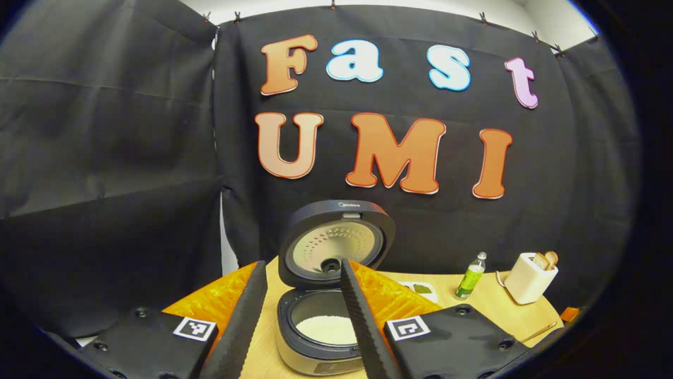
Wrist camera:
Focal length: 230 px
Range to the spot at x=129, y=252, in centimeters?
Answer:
About 50.6 cm
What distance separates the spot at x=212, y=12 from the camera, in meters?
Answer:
About 0.837 m
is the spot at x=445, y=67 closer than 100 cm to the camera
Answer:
Yep
